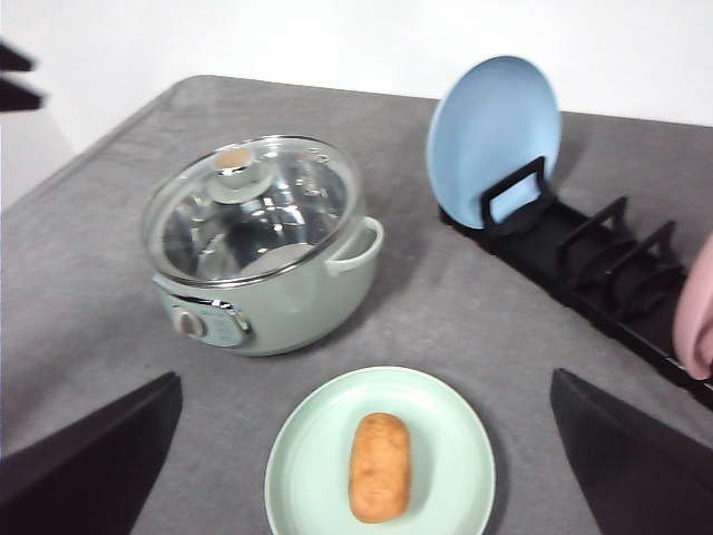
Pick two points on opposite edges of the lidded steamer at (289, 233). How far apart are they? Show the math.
Actual span ≈ 22.9 cm
Edge pixels: (159, 296), (361, 199)
Apparent span = sqrt((361 - 159)^2 + (296 - 199)^2) = 224 px
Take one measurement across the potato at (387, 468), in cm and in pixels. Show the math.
Actual span ≈ 5.1 cm
Edge pixels: (349, 468), (410, 468)
Apparent span = 410 - 349 = 61 px
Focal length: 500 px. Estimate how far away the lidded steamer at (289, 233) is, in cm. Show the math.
Depth = focal length * actual span / apparent span = 500 * 22.9 / 224 = 51.1 cm
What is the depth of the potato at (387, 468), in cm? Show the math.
Depth = focal length * actual span / apparent span = 500 * 5.1 / 61 = 41.8 cm
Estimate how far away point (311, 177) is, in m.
0.61
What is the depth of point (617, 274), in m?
0.50
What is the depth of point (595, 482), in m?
0.10
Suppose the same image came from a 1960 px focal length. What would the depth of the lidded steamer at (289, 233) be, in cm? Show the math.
Depth = focal length * actual span / apparent span = 1960 * 22.9 / 224 = 200.4 cm
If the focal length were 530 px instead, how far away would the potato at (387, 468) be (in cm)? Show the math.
Depth = focal length * actual span / apparent span = 530 * 5.1 / 61 = 44.3 cm
